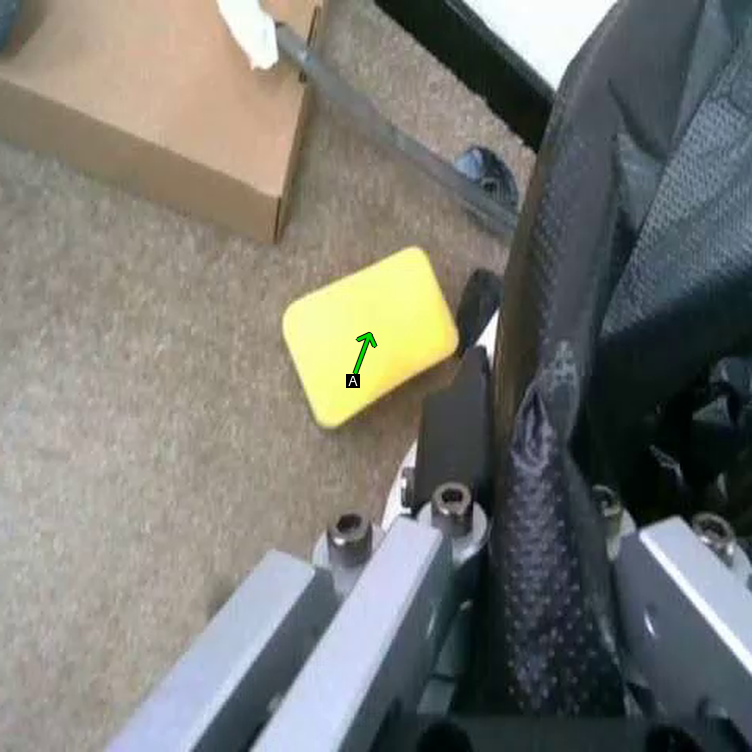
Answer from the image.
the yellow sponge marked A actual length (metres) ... 0.115
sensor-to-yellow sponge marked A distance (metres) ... 0.357
